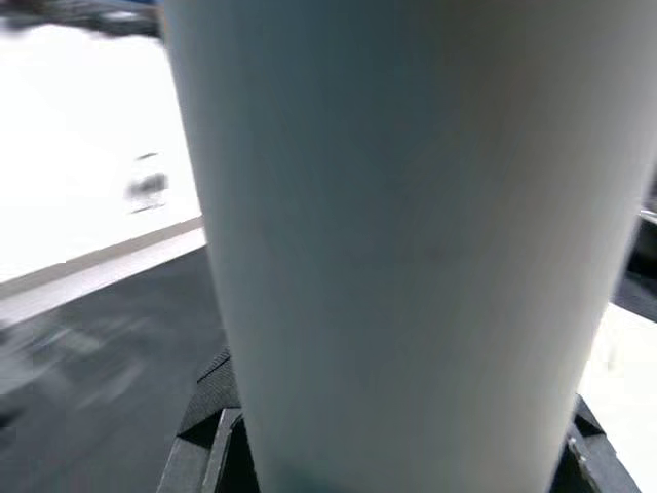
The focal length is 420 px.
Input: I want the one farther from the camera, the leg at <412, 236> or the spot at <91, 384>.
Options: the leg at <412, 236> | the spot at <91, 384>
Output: the spot at <91, 384>
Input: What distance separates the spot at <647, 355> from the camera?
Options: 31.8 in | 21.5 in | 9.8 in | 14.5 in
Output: 14.5 in
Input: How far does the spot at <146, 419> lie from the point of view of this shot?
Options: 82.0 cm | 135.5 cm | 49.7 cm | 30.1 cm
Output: 30.1 cm
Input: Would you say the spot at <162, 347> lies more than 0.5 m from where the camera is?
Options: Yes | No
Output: No
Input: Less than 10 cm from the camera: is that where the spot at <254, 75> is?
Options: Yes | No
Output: Yes
